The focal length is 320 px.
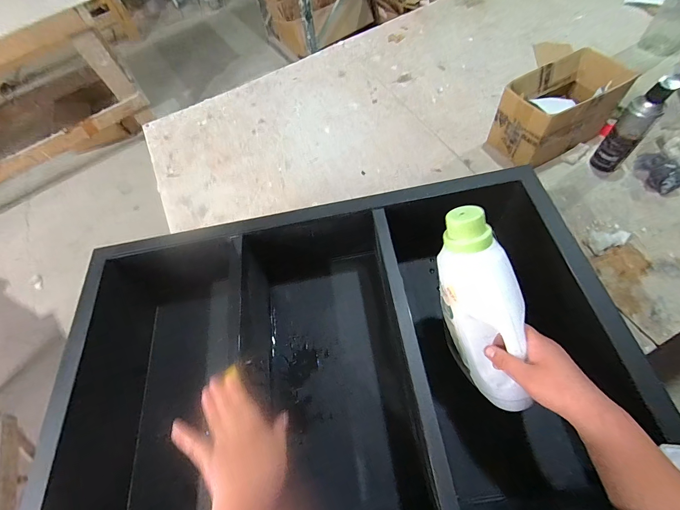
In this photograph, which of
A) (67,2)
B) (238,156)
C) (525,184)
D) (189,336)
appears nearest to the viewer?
(525,184)

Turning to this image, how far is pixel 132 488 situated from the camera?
55.4 centimetres

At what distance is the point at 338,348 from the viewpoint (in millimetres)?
616

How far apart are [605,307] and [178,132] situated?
1.110 metres

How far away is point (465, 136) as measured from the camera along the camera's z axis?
0.836m

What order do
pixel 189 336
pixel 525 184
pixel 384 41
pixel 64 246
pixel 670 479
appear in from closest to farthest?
pixel 670 479
pixel 525 184
pixel 189 336
pixel 384 41
pixel 64 246

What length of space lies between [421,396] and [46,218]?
7.929 feet

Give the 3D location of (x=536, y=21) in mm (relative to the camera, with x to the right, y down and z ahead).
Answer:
(603, -718, 992)

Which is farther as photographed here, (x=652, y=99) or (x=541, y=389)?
(x=652, y=99)

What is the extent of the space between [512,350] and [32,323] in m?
2.207

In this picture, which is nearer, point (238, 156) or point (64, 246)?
point (238, 156)

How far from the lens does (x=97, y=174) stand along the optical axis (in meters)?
2.001

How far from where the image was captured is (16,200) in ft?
6.506

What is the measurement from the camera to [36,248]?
5.942 feet

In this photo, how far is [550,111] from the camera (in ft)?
2.284

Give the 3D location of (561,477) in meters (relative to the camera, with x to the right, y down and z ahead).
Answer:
(0.324, 0.325, 0.471)

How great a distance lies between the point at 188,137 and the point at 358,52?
2.005 ft

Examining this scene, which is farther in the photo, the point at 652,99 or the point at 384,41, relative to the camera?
the point at 384,41

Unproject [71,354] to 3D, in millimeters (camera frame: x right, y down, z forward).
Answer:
(-421, 156, 504)

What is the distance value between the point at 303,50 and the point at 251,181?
1.650 meters

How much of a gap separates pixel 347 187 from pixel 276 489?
2.091ft

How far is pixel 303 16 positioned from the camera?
69.90 inches

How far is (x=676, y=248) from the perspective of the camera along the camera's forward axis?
2.037ft
